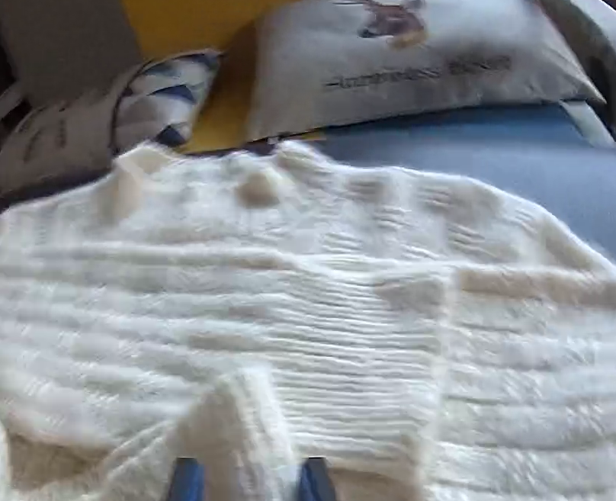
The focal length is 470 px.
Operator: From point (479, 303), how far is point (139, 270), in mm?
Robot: 158 mm or so.
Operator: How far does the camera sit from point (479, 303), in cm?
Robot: 17.0 cm from the camera.
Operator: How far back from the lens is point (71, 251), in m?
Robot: Close to 0.246 m.
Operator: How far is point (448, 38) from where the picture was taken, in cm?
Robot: That's 61.8 cm.
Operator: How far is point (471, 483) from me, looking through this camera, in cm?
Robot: That's 12.4 cm.
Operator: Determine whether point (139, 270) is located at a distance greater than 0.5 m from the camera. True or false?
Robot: False.
